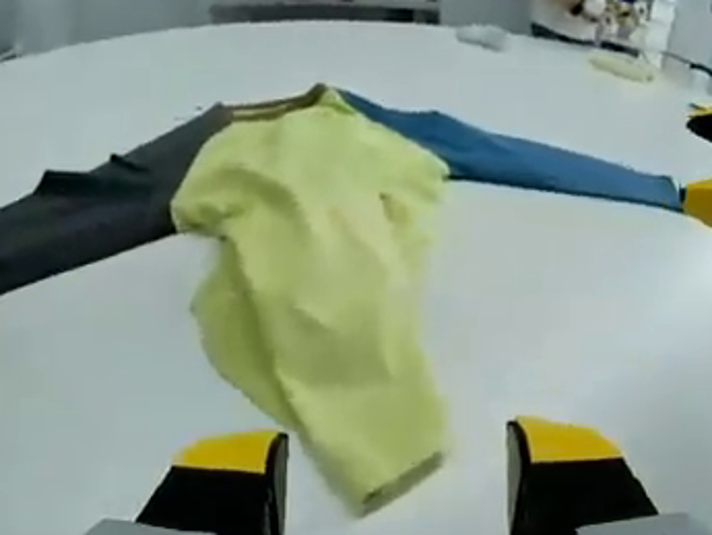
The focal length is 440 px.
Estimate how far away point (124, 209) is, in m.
0.27
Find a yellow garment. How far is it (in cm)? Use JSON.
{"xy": [314, 197], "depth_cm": 25.1}
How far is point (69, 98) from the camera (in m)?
0.46
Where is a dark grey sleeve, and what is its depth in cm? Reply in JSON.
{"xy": [81, 217], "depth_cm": 25.8}
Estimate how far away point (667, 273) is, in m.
0.31
